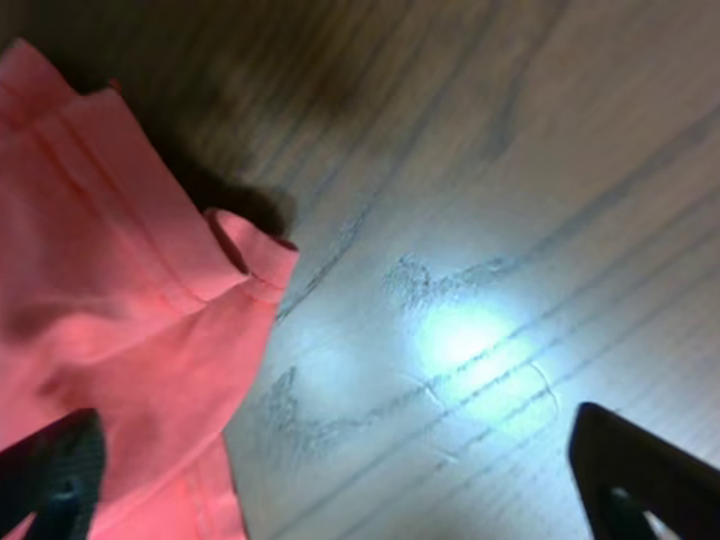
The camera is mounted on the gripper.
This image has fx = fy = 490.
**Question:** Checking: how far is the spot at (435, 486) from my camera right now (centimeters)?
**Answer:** 20.0 centimeters

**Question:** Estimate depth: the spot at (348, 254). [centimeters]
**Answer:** 16.0 centimeters

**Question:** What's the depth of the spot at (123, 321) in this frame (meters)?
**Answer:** 0.146 meters

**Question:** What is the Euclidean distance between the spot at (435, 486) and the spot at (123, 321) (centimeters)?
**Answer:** 13.7 centimeters

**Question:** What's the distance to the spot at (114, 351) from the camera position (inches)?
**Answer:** 6.1 inches

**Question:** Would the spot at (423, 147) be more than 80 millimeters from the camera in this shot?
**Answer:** yep

